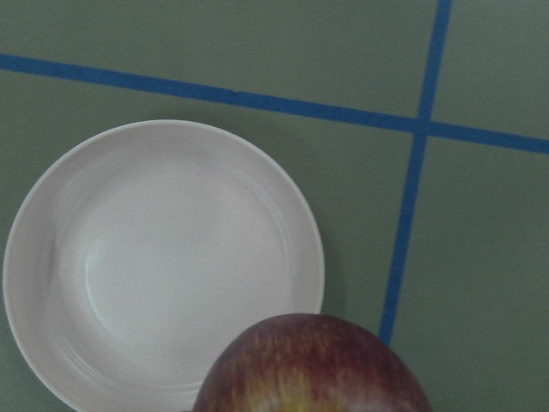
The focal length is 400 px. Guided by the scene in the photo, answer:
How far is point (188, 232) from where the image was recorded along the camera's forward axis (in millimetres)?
274

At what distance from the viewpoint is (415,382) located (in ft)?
0.520

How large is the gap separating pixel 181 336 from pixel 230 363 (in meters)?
0.126

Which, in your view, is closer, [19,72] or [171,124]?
[171,124]

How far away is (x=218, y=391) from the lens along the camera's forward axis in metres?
0.156

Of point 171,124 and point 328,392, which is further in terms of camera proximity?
point 171,124

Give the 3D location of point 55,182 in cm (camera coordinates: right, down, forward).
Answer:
(-13.8, -1.6, 25.0)

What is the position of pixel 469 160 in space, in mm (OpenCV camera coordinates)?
(140, -34, 285)

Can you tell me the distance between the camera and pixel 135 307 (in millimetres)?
276

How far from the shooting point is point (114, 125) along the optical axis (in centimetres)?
27.2

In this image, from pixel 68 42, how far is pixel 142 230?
0.446 feet

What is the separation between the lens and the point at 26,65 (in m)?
0.267

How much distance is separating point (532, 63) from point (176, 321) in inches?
12.28

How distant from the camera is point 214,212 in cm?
27.3

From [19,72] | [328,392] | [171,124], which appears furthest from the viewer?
[19,72]

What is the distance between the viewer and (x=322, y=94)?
0.910 feet

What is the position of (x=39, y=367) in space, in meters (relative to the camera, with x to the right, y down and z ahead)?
(-0.150, 0.102, 0.252)

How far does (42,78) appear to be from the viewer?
268 millimetres

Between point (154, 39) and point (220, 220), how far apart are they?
130 millimetres

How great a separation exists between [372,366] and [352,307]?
0.134m

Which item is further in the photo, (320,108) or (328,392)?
(320,108)

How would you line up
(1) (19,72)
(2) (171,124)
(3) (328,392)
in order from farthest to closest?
(1) (19,72) > (2) (171,124) > (3) (328,392)

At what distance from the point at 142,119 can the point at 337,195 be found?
0.145m
